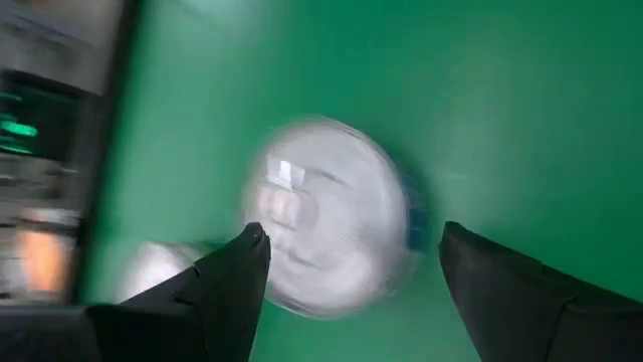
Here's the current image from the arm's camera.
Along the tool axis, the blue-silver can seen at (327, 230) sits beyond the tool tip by 1.4 in.
